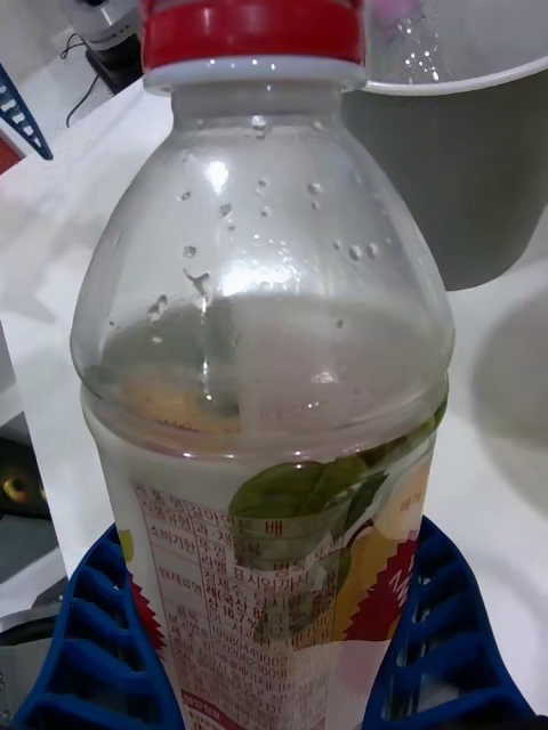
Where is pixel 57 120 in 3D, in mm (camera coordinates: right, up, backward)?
(-1135, 1334, -2379)

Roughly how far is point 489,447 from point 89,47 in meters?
2.529

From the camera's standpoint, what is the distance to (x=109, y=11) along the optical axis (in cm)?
185.6

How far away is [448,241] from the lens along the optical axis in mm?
362

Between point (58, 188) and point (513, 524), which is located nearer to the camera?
point (513, 524)

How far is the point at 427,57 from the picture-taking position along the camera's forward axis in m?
0.341

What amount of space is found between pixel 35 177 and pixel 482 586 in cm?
81.4

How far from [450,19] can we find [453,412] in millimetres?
297

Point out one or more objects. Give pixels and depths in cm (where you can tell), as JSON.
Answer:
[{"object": "gray bin", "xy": [478, 159], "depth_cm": 27.7}, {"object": "bottle", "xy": [267, 376]}]

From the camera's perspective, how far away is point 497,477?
1.140 feet

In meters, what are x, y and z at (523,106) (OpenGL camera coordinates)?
(0.139, 0.143, -0.242)

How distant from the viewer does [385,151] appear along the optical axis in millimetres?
294

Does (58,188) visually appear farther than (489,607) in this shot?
Yes

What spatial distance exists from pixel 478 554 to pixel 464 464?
0.068 meters

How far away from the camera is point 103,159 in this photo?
685mm

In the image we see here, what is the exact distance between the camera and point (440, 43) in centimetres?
33.2

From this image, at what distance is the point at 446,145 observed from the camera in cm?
26.9

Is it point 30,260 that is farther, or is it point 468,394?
point 30,260
